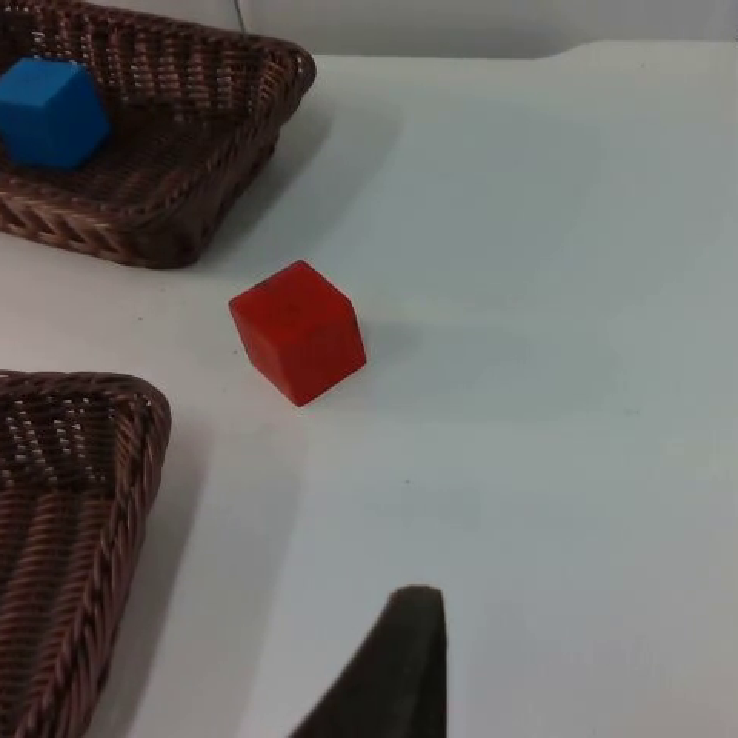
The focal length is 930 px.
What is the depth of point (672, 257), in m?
0.568
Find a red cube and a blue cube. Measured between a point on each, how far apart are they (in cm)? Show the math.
Red cube: at (294, 319), depth ≈ 48.6 cm
Blue cube: at (51, 122), depth ≈ 60.2 cm
Gap across the image ≈ 22.2 cm
Depth gap = 60.2 - 48.6 = 11.6 cm
Total distance = √(gap across the image² + depth gap²) = √(22.2² + 11.6²) = 25.0 cm
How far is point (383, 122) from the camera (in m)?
0.680
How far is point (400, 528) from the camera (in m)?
0.454
